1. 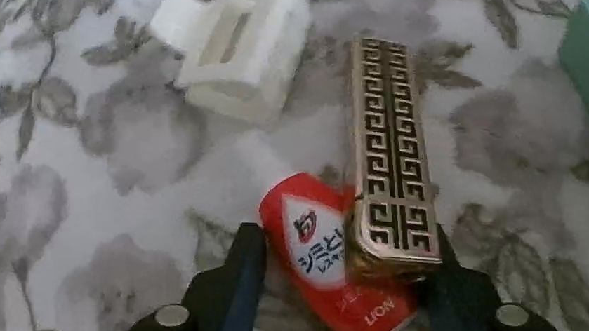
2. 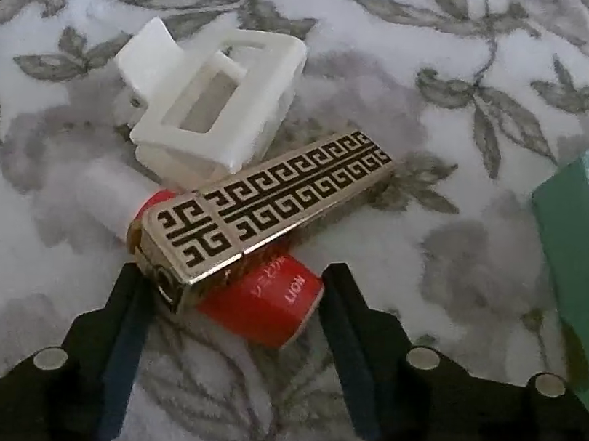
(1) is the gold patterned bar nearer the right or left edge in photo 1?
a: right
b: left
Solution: a
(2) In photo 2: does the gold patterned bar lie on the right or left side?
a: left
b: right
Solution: a
